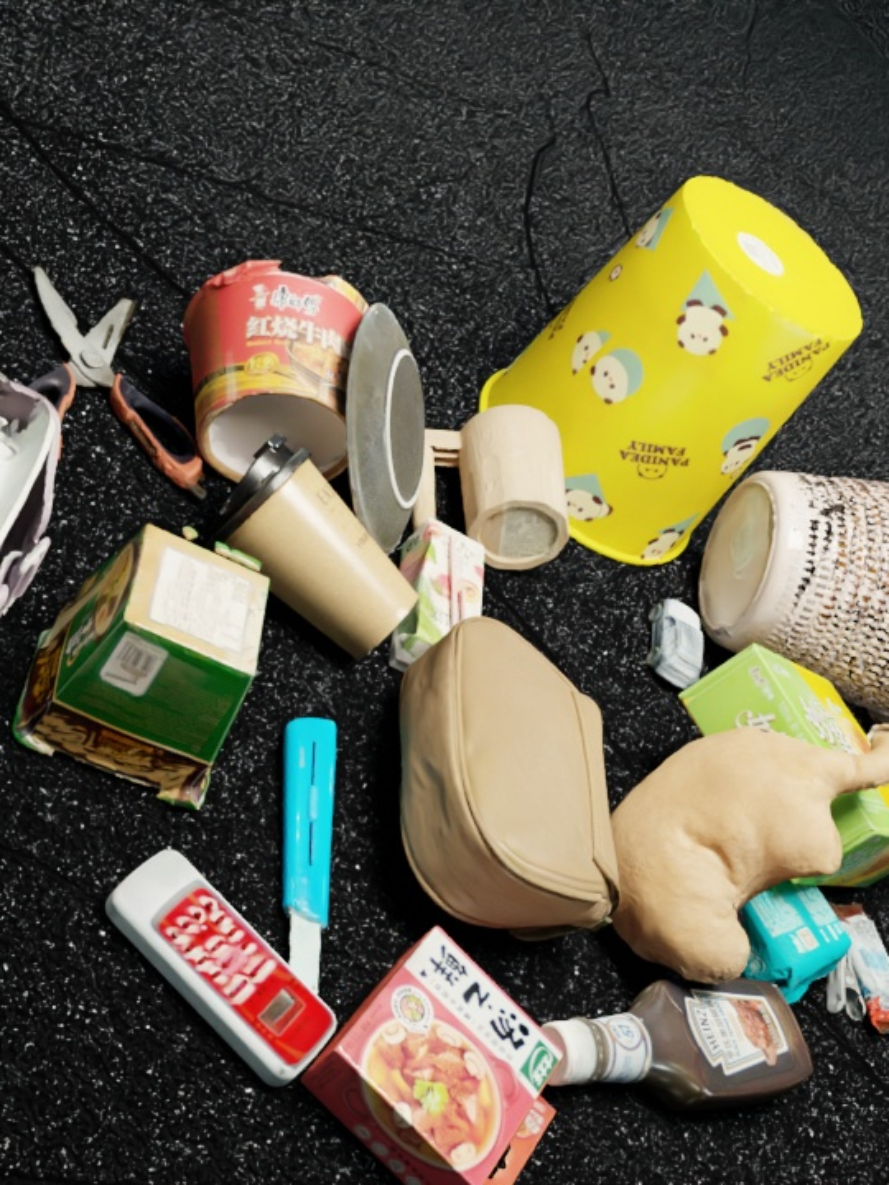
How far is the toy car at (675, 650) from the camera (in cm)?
121.7
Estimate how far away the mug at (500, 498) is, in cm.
117.4
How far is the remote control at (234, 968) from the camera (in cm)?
79.6
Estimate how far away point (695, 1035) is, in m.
0.901
